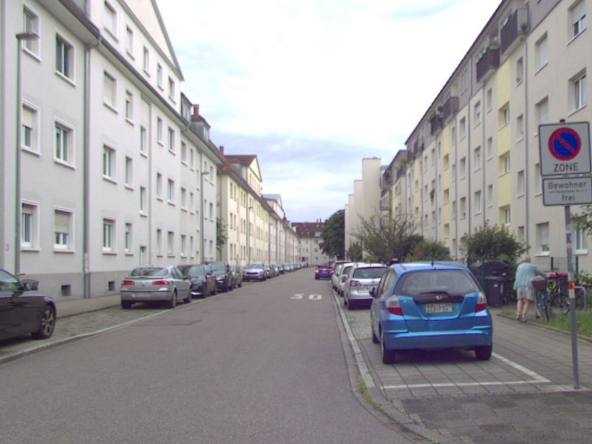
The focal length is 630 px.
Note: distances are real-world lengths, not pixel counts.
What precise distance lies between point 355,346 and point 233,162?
63.6 metres

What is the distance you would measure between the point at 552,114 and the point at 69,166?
19705mm

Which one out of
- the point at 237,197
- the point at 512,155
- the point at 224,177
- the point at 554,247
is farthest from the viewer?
the point at 237,197

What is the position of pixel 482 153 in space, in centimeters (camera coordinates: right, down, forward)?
(1156, -411, 3815)

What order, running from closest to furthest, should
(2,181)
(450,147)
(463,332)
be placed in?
(463,332) < (2,181) < (450,147)

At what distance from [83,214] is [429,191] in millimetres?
38316

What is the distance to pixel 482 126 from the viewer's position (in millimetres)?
38226

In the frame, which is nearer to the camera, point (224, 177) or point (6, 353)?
point (6, 353)

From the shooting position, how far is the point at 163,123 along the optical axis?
1454 inches

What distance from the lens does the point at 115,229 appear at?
28.5 metres

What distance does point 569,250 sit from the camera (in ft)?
79.8

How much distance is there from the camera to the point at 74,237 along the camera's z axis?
2431 centimetres

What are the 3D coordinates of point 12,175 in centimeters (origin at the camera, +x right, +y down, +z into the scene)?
(-854, -134, 1964)

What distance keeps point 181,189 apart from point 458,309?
115ft

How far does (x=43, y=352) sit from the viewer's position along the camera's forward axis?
36.9ft

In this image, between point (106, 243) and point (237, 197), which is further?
point (237, 197)

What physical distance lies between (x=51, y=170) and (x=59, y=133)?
200 cm

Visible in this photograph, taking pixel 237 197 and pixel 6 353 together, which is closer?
pixel 6 353

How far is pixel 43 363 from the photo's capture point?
10.1 meters

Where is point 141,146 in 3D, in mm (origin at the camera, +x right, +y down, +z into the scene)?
(-8085, -3878, 33913)

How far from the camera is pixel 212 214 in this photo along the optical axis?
54.4 meters

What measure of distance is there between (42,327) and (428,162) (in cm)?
4921

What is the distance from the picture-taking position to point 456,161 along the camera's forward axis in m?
45.4
